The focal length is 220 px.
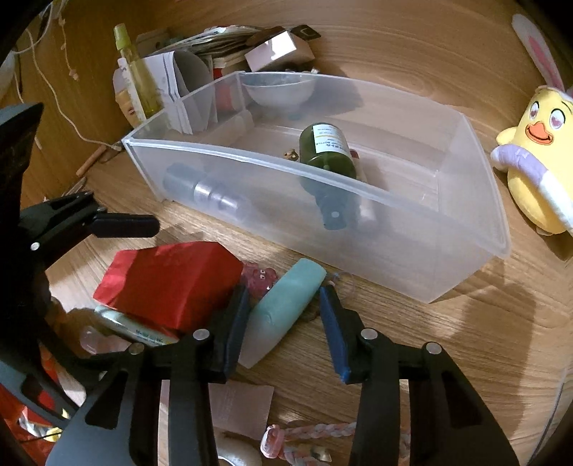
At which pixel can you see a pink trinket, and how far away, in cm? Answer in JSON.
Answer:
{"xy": [260, 278], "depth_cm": 13.9}

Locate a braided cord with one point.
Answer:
[315,434]

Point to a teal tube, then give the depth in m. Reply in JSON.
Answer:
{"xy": [283, 308], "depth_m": 0.111}

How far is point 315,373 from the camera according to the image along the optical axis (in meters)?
0.104

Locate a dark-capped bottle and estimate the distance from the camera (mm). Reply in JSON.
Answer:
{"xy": [204, 192], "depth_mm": 144}

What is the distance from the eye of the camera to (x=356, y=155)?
18.1 cm

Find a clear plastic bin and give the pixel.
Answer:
(466, 229)

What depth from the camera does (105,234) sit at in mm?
120

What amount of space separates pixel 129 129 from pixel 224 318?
1.494 feet

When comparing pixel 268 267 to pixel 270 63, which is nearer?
pixel 268 267

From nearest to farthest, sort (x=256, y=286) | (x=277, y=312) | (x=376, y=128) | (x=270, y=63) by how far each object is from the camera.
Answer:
(x=277, y=312) → (x=256, y=286) → (x=376, y=128) → (x=270, y=63)

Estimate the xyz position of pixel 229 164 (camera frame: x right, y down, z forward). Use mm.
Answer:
(-26, -36, 102)

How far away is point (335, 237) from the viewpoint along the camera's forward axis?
0.366ft

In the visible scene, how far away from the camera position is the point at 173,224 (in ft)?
0.580

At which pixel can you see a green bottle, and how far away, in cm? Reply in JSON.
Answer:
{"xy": [328, 152], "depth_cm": 13.9}

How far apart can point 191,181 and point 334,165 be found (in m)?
0.097

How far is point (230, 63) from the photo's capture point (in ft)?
0.725

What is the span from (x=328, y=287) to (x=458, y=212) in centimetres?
10.6

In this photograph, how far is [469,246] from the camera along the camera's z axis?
6.5 cm

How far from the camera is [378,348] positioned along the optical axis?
0.066 metres

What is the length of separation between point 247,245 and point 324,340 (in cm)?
8.4

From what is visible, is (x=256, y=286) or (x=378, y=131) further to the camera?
(x=378, y=131)

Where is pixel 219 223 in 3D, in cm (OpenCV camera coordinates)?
(-5.0, -1.2, 17.1)
